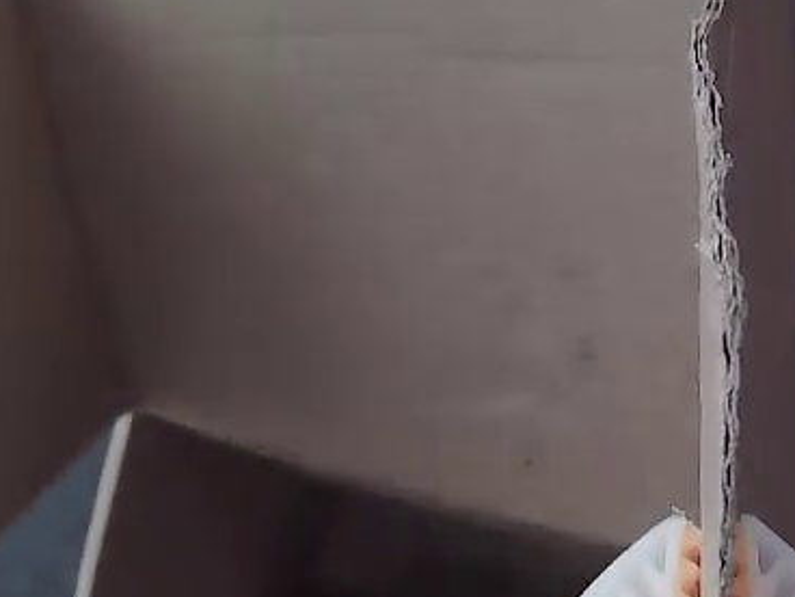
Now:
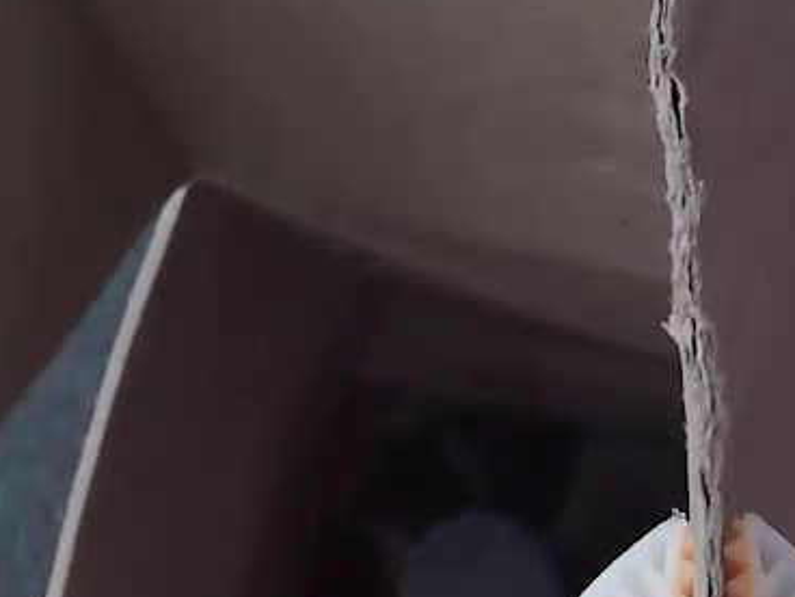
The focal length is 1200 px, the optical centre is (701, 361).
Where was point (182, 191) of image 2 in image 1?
[128, 417]
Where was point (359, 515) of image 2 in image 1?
out of view
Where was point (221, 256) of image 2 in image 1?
[175, 471]
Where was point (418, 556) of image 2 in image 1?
out of view
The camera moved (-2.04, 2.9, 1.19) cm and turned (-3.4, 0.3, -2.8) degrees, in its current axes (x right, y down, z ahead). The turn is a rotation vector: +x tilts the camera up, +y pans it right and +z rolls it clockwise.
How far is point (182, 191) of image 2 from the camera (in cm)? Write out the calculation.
In image 1: (128, 417)
Lens distortion: too large to triangulate
Estimated depth: about 23.9 cm
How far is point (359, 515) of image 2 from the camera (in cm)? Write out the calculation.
In image 1: out of view, so can't triangulate
Estimated depth: about 28.0 cm
